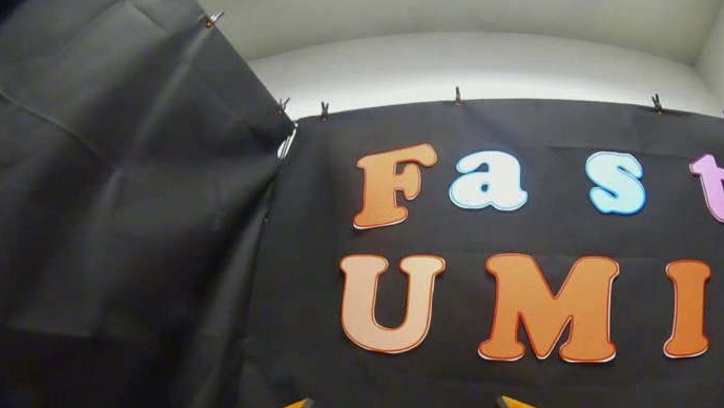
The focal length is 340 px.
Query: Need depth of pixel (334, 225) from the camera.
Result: 1055 mm.
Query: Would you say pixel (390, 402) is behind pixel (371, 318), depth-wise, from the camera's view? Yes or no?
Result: No.
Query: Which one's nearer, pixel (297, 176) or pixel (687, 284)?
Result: Pixel (687, 284).
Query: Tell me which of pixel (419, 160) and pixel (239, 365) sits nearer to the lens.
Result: Pixel (239, 365).
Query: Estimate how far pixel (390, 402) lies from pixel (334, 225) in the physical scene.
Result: 606 mm.
